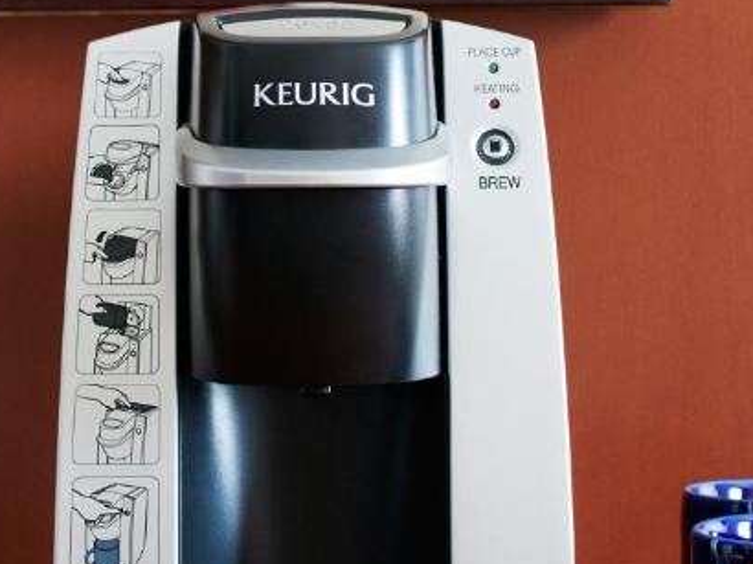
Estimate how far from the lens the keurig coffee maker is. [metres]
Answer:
0.927m
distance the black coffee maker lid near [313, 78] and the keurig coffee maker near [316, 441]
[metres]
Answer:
0.142m
